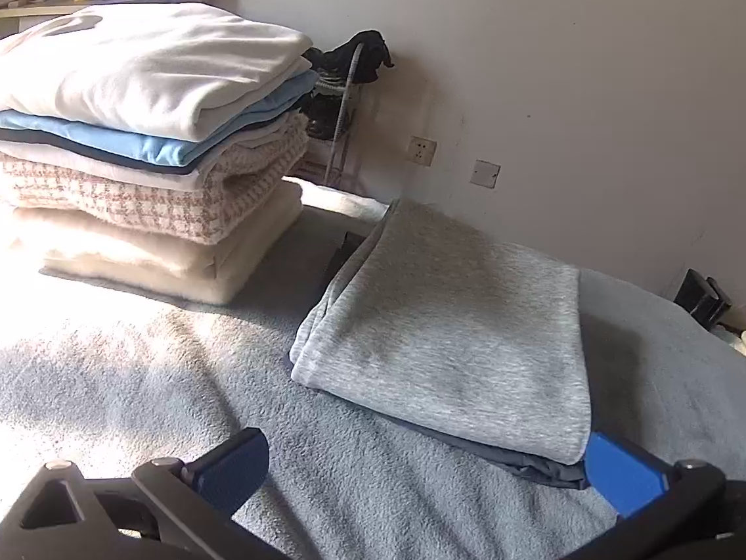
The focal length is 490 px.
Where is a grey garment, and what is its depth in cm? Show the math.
Pixel: (450, 328)
Edges: (330, 283), (585, 374)
Size in the image = √((585 - 330)² + (374 - 283)²) = 271 px
True size ≈ 20.9 cm
Distance from the camera = focal length · true size / size in the image = 490 · 20.9 / 271 = 37.8 cm
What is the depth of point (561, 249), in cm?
170.4
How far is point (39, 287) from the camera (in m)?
0.347
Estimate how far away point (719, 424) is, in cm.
46.7
